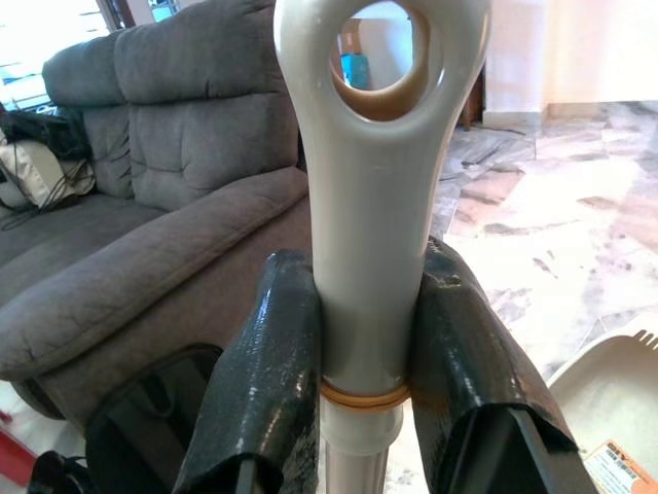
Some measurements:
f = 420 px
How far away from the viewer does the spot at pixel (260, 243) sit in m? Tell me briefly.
Around 0.914 metres.

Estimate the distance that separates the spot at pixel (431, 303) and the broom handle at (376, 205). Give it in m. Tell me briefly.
Roughly 0.022 metres in a straight line.

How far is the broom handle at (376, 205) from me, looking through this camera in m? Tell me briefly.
0.064 metres or so.

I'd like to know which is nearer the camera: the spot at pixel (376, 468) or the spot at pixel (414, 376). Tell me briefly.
Should be the spot at pixel (414, 376).

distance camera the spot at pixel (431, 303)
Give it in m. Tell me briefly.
It's 0.075 metres away.

